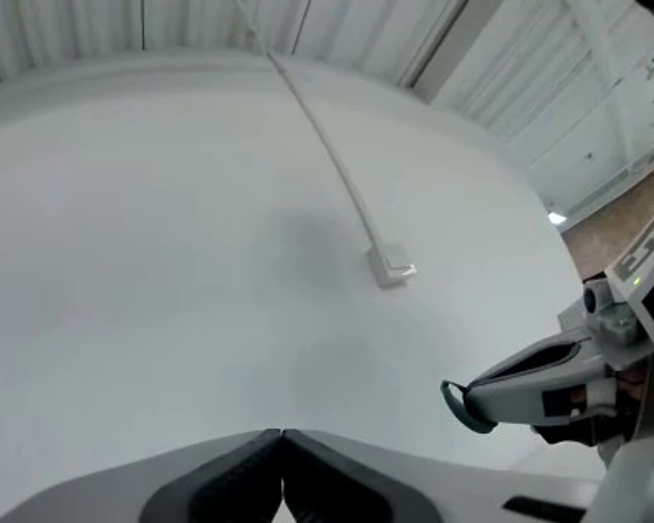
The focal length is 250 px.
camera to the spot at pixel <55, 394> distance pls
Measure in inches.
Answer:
8
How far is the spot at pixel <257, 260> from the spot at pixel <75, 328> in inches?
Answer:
13
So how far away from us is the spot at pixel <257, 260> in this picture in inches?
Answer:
18
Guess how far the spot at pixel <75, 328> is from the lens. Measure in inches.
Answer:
10
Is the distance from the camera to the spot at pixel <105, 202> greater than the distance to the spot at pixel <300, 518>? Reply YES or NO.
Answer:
YES.
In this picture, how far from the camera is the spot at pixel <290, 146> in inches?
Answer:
27
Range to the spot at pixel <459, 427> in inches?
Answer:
19
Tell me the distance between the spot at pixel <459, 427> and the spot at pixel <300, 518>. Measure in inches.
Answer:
23
